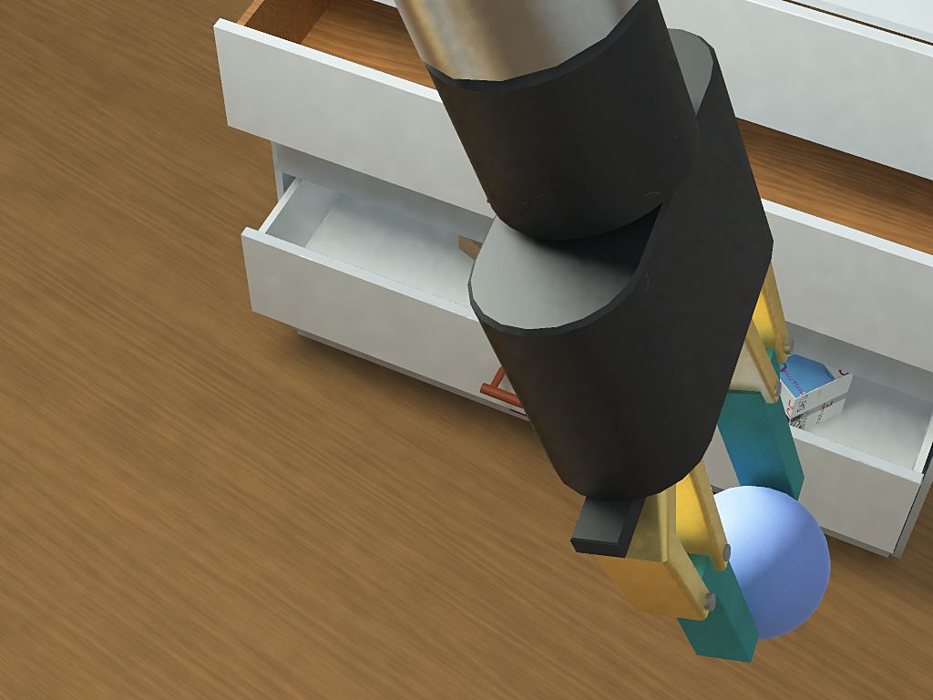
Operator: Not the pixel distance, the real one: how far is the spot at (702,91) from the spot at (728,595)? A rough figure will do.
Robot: approx 0.14 m
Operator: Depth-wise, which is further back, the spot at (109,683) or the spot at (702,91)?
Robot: Farther: the spot at (109,683)
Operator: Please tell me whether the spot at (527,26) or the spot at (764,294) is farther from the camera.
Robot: That's the spot at (764,294).
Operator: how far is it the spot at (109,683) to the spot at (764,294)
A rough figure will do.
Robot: approx 1.42 m
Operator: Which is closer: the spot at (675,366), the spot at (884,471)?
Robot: The spot at (675,366) is closer to the camera.
